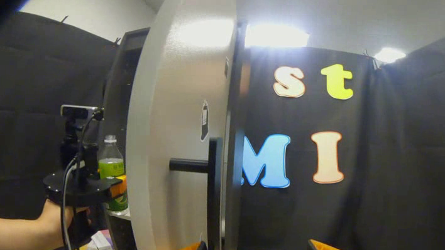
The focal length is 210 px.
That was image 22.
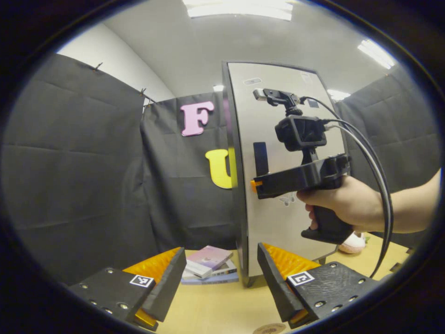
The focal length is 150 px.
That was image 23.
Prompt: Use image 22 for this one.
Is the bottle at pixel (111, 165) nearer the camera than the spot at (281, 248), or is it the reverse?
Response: bottle at pixel (111, 165)

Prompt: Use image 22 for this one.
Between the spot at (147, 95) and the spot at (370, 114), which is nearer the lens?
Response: spot at (147, 95)

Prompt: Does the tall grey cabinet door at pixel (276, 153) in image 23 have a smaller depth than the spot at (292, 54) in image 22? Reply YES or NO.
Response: YES

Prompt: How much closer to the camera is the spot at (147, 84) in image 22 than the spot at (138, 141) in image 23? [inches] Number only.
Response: 38.4

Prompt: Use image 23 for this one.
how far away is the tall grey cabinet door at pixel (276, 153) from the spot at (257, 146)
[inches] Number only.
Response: 3.1

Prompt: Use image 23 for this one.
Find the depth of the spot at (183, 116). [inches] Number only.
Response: 47.8

